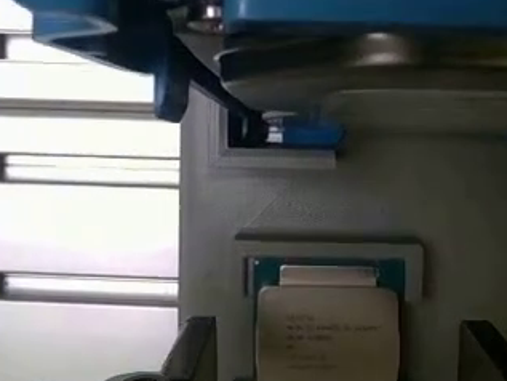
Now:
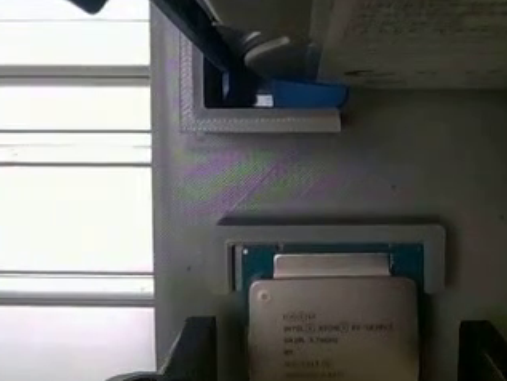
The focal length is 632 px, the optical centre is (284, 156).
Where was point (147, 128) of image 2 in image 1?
[177, 156]
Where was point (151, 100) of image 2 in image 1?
[181, 133]
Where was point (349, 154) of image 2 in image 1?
[345, 183]
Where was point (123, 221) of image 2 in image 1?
[154, 234]
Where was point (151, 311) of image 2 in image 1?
[175, 310]
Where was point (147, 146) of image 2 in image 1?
[176, 170]
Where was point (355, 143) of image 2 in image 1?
[349, 175]
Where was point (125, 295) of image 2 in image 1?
[153, 296]
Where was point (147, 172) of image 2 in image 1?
[176, 193]
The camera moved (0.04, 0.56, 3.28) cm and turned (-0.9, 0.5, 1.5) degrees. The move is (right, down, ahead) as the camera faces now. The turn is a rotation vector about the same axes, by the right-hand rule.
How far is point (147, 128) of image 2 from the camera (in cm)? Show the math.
Match in image 1: (177, 156)
Lens distortion: small
Corrected for the turn = (177, 156) rotated by (0.9, -0.5, -1.5) degrees = (171, 149)
Disparity in x = 171 − 147 = 24 px
Pixels from centre = 171 − 284 = -113 px
Depth = (focal length × move right − pixels from centre × move ahead) ÷ disparity = (632 × 0.04 − (-113) × 3.28) ÷ 24 = (25.28 − (-370.64)) ÷ 24 = 395.92 ÷ 24 = 16.5 cm
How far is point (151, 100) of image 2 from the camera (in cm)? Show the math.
Match in image 1: (181, 133)
Lens distortion: small
Corrected for the turn = (181, 133) rotated by (0.9, -0.5, -1.5) degrees = (175, 126)
Disparity in y = 126 − 100 = 26 px
Pixels from centre = 126 − 156 = -30 px
Depth = (focal length × move down − pixels from centre × move ahead) ÷ disparity = (632 × 0.56 − (-30) × 3.28) ÷ 26 = (353.92 − (-98.4)) ÷ 26 = 452.32 ÷ 26 = 17.4 cm
